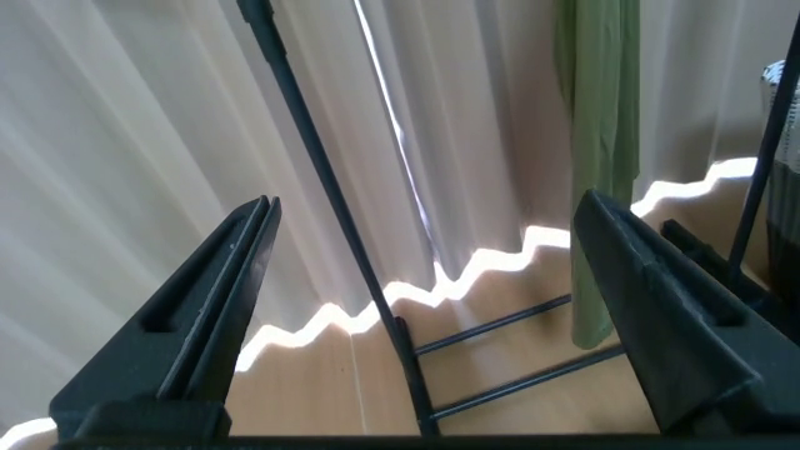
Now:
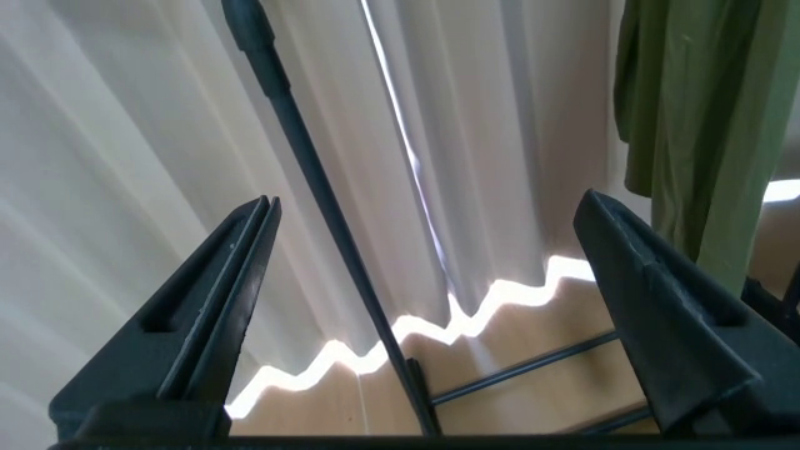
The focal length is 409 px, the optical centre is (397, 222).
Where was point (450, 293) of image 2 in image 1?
[436, 261]
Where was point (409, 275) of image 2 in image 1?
[397, 241]
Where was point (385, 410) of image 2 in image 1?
[375, 363]
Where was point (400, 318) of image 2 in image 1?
[390, 284]
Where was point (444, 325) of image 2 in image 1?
[430, 289]
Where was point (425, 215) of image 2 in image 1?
[410, 184]
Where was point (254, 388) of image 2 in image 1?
[255, 345]
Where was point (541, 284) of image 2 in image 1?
[519, 251]
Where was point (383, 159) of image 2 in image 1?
[371, 132]
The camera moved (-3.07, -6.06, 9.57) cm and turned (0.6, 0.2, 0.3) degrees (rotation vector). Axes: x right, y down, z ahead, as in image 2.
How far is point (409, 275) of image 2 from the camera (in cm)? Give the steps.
Match in image 1: (397, 241)
Lens distortion: small
With the camera's turn undone = (397, 241) rotated by (-0.6, -0.2, -0.3) degrees = (396, 245)
Shift in y = 245 - 275 = -30 px
Pixels from centre = 245 - 222 = 23 px
Depth = (focal length * move down - pixels from centre * move ahead) / shift = (409 * (-6.06) - 23 * 9.57) / (-30) = (-2478.54 - 220.11) / (-30) = -2698.65 / (-30) = 90.0 cm
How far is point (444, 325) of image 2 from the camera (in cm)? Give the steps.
Match in image 1: (430, 289)
Lens distortion: small
With the camera's turn undone = (430, 289) rotated by (-0.6, -0.2, -0.3) degrees = (429, 293)
Shift in y = 293 - 325 = -32 px
Pixels from centre = 293 - 222 = 71 px
Depth = (focal length * move down - pixels from centre * move ahead) / shift = (409 * (-6.06) - 71 * 9.57) / (-32) = (-2478.54 - 679.47) / (-32) = -3158.01 / (-32) = 98.7 cm
